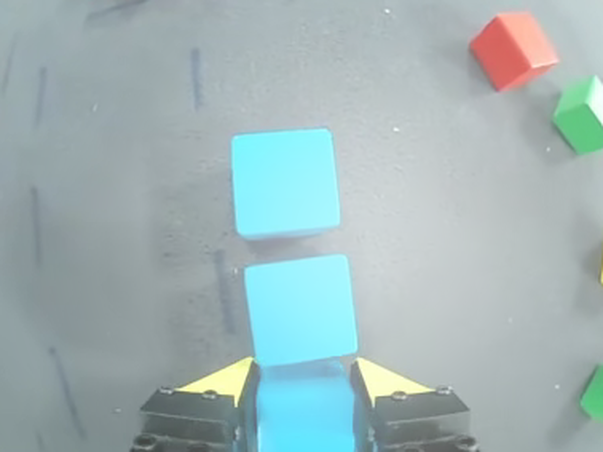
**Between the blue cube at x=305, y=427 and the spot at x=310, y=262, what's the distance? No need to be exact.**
~5 cm

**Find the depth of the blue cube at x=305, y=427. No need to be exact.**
~8 cm

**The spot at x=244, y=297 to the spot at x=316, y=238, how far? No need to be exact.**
~3 cm

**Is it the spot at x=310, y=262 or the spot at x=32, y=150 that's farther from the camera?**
The spot at x=32, y=150

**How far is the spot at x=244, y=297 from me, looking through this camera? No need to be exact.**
~12 cm

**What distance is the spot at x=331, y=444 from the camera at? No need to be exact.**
~8 cm

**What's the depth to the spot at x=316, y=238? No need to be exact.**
~13 cm

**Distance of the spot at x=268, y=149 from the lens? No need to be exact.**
~10 cm

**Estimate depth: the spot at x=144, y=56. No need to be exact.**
~13 cm

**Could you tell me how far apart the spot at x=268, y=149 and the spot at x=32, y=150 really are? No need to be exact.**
~12 cm

